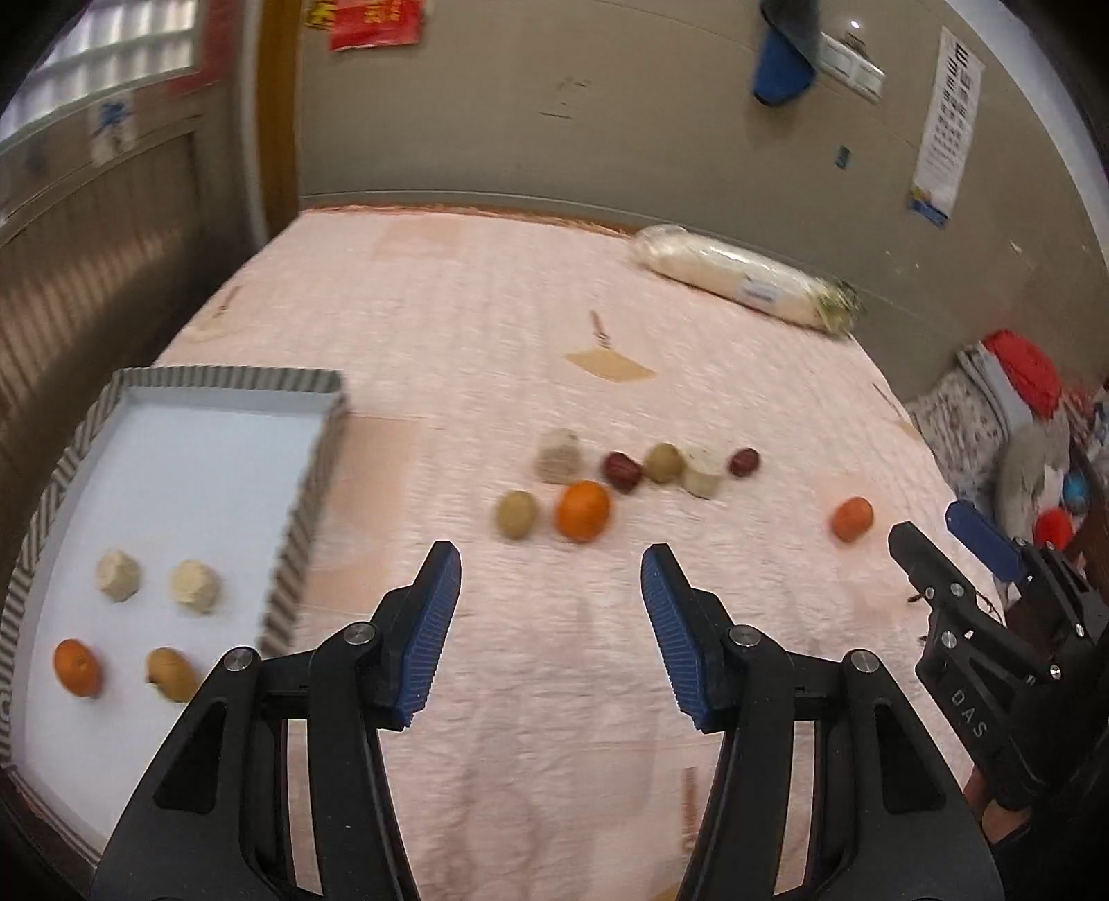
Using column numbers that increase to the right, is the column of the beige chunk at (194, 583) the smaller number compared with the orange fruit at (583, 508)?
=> yes
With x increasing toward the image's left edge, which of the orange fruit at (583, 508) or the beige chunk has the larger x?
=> the beige chunk
